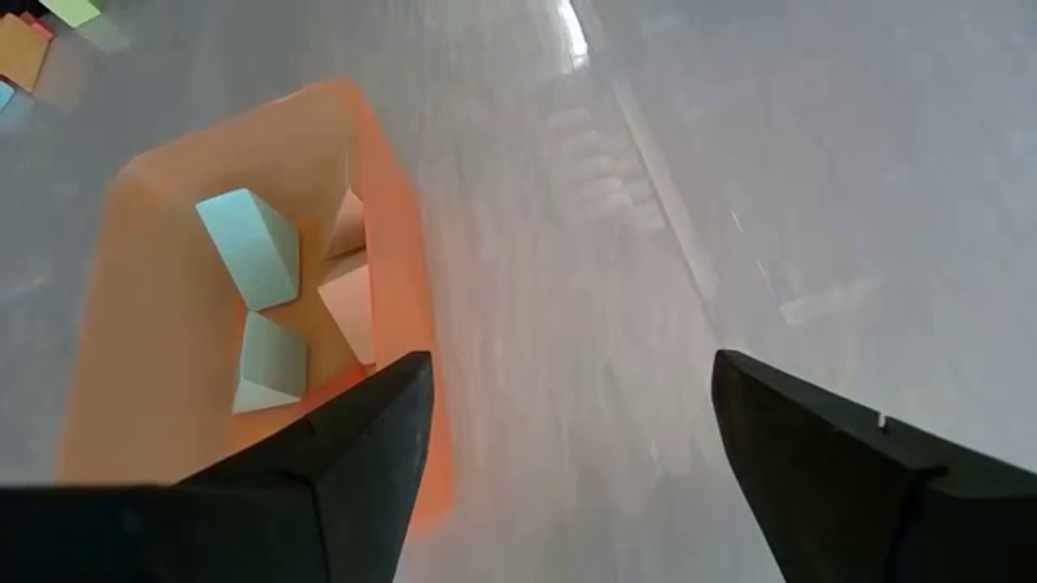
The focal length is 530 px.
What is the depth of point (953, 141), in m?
0.209
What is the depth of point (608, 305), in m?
0.222
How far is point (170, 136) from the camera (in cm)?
35.3
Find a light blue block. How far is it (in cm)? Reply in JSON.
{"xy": [253, 234], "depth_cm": 25.3}
